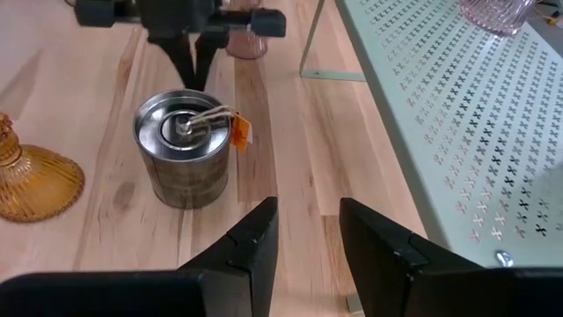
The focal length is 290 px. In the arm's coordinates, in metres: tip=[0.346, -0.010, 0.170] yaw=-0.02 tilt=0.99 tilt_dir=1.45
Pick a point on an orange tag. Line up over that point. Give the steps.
Orange tag: pixel (239, 132)
Going straight down, the gripper lands at: (265, 297)
Error right in the picture ~ -0.038 m
Error up in the picture ~ 0.130 m
Picture right, in the arm's axes = (cos(yaw), sin(yaw)) = (cos(-0.02), sin(-0.02)) = (1.000, -0.020)
Picture up, in the arm's axes = (-sin(yaw), cos(yaw)) = (0.020, 1.000)
Move = error right * picture right + error up * picture up = -0.038 * (1.000, -0.020) + 0.130 * (0.020, 1.000) = (-0.035, 0.131) m
New position = tip + move = (0.346, -0.010) + (-0.035, 0.131) = (0.311, 0.121) m
Length of the move = sqrt((-0.035)**2 + 0.131**2) = 0.136 m
Lined up before moving (within 0.02 m)? 0.136 >= 0.02, so no
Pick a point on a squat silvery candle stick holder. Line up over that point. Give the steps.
Squat silvery candle stick holder: pixel (183, 158)
Going straight down, the gripper lands at: (265, 297)
Error right in the picture ~ -0.076 m
Error up in the picture ~ 0.077 m
Picture right, in the arm's axes = (cos(yaw), sin(yaw)) = (cos(-0.02), sin(-0.02)) = (1.000, -0.020)
Picture up, in the arm's axes = (-sin(yaw), cos(yaw)) = (0.020, 1.000)
Move = error right * picture right + error up * picture up = -0.076 * (1.000, -0.020) + 0.077 * (0.020, 1.000) = (-0.074, 0.079) m
New position = tip + move = (0.346, -0.010) + (-0.074, 0.079) = (0.272, 0.069) m
Length of the move = sqrt((-0.074)**2 + 0.079**2) = 0.108 m
Lined up before moving (within 0.02 m)? 0.108 >= 0.02, so no
